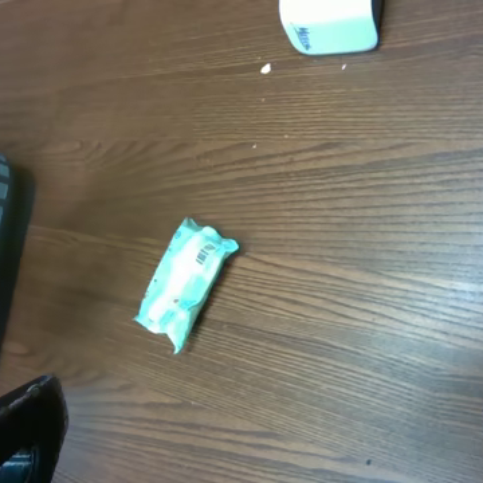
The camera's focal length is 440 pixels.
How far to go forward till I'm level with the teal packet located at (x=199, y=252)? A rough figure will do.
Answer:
13 in
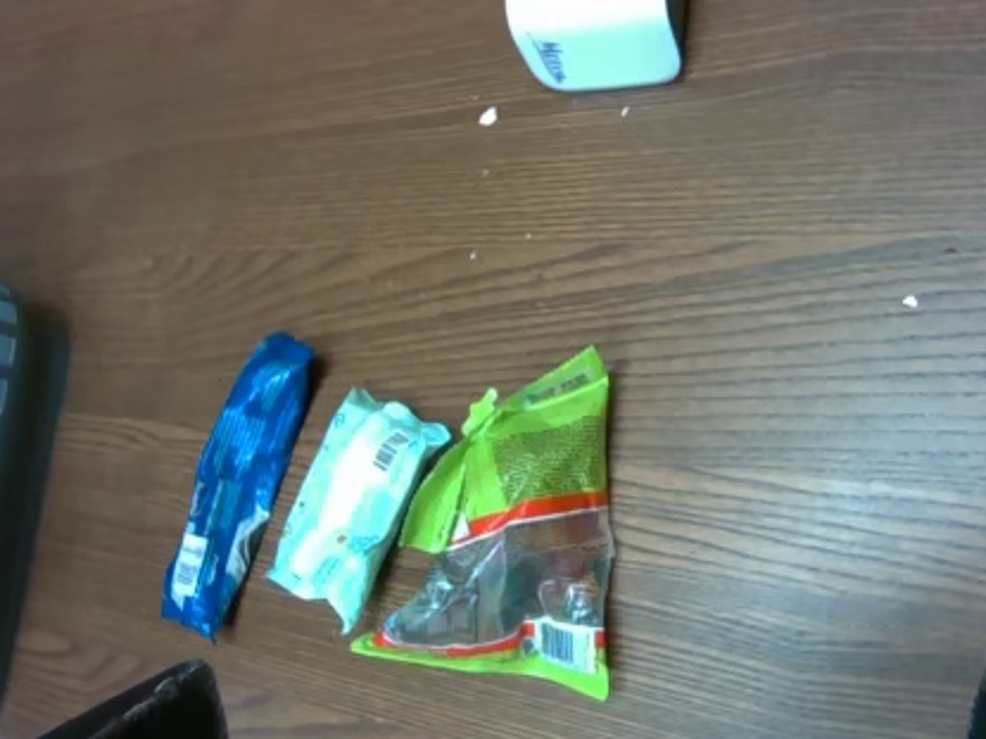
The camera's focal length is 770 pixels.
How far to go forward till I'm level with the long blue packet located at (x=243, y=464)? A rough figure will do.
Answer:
14 in
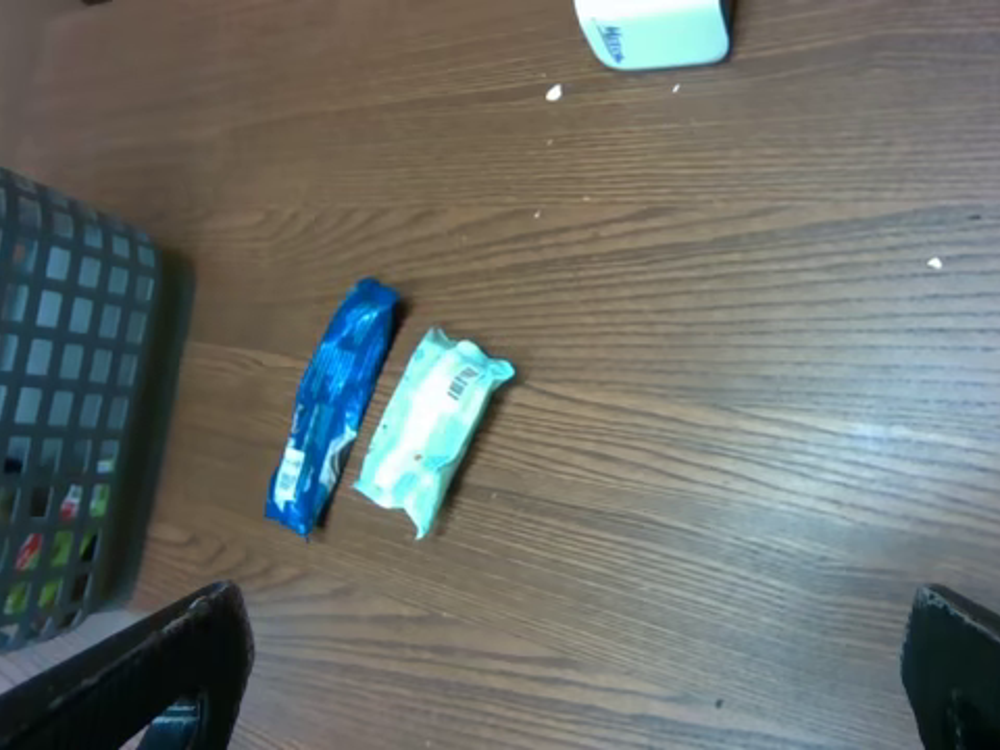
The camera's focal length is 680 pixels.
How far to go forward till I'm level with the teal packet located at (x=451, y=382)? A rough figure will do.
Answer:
13 in
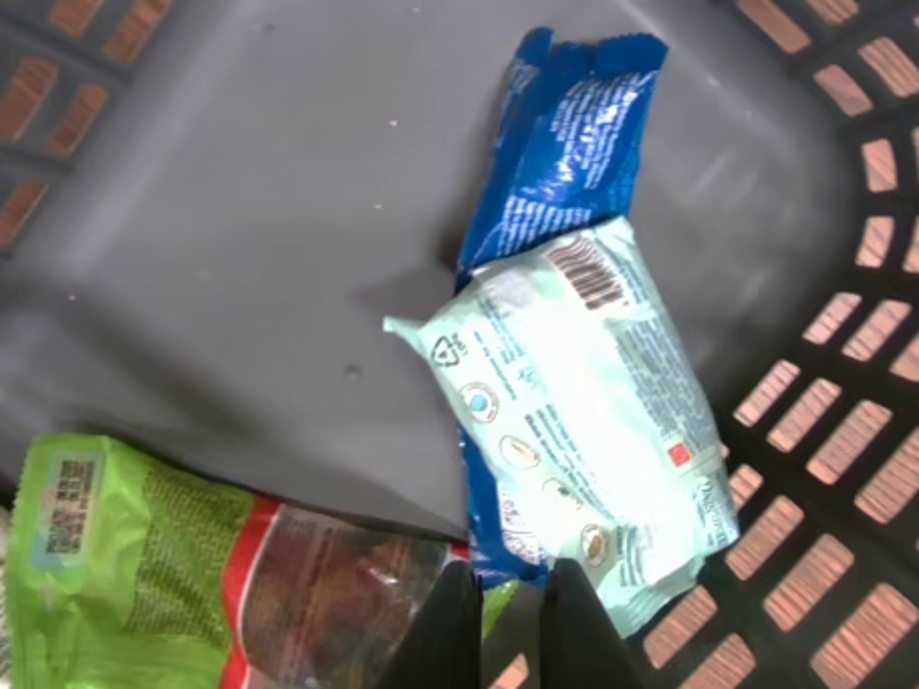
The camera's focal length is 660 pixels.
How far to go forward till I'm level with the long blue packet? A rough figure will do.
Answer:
5 in
